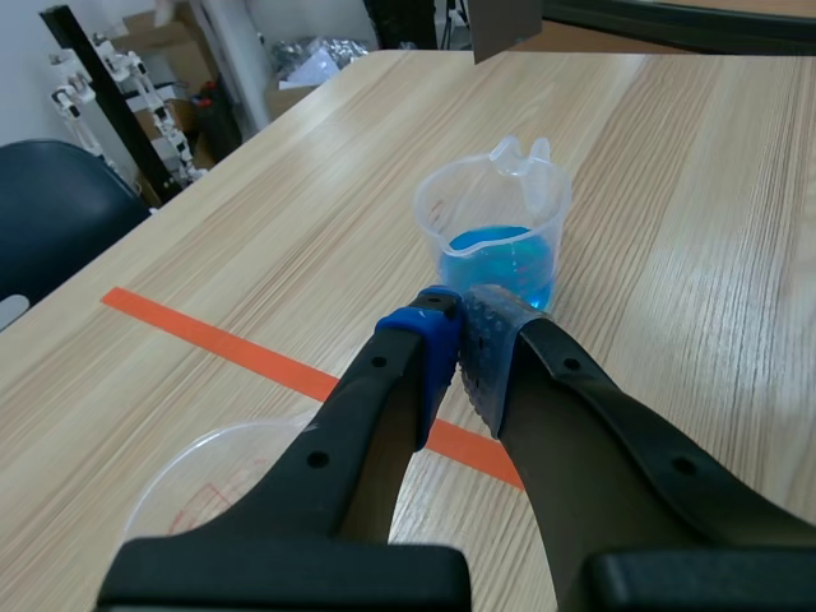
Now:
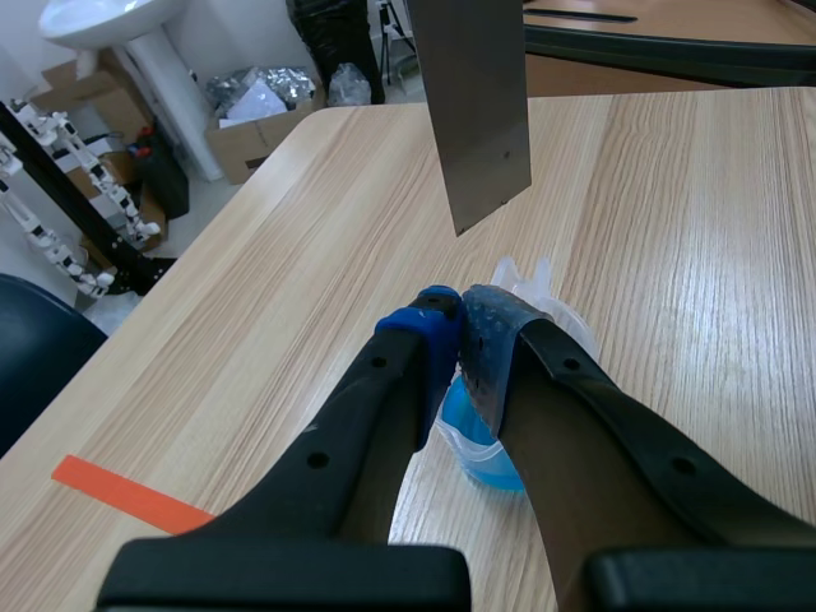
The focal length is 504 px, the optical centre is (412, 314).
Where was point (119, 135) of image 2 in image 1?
[184, 85]
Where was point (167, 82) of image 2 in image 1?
[236, 40]
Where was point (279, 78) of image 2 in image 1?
[342, 49]
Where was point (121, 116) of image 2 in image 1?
[189, 68]
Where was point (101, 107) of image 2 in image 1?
[172, 57]
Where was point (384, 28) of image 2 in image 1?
[449, 13]
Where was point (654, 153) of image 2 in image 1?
[673, 101]
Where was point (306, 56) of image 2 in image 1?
[370, 30]
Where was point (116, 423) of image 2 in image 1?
[159, 267]
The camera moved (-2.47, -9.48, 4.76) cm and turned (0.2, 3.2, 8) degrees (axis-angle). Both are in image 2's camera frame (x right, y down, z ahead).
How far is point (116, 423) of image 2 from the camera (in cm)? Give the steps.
Match in image 1: (159, 267)
Lens distortion: small
With the camera's turn undone = (159, 267) rotated by (-0.2, -3.2, -8) degrees = (119, 306)
Parallax in y = 306 - 423 = -117 px
Pixels from centre = 306 - 314 = -8 px
Depth = (focal length · move down - pixels from centre · move ahead) / parallax = (504 · (-9.48) - (-8) · 4.76) / (-117) = (-4777.92 - (-38.08)) / (-117) = -4739.84 / (-117) = 40.5 cm
